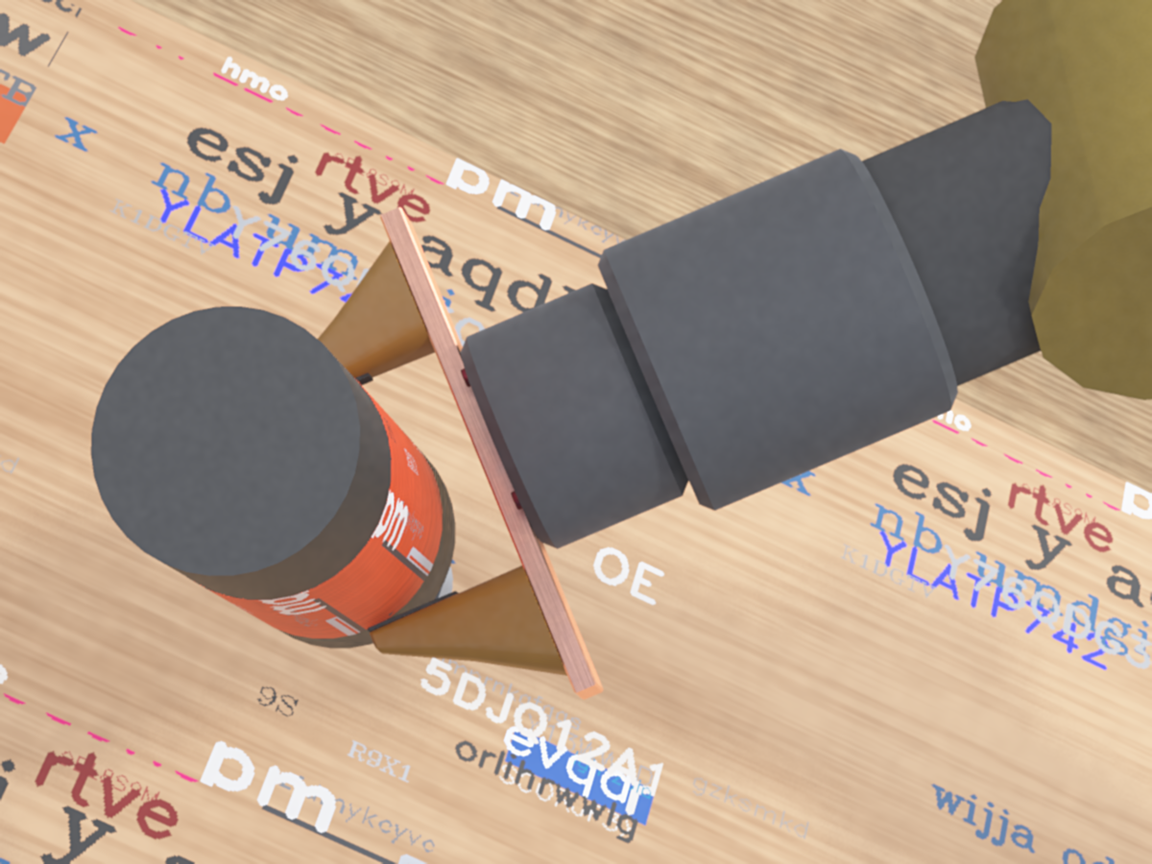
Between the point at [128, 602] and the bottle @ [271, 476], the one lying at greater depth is the point at [128, 602].
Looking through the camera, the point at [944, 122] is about 2.745 metres away.
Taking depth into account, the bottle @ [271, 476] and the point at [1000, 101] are 0.227 metres apart.
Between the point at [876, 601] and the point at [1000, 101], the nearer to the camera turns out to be the point at [1000, 101].
